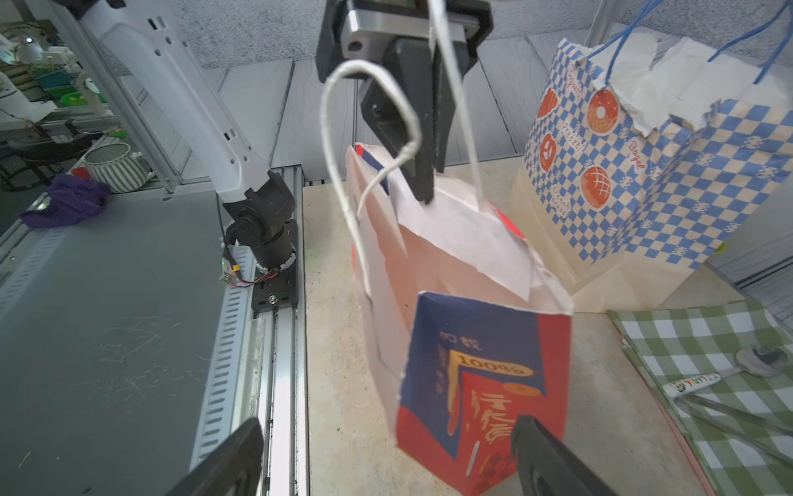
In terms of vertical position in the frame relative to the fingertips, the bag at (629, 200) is further up.
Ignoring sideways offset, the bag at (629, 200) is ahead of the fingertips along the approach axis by 223 millimeters.
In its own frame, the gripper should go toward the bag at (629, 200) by 243 millimeters to the right and 15 millimeters up.
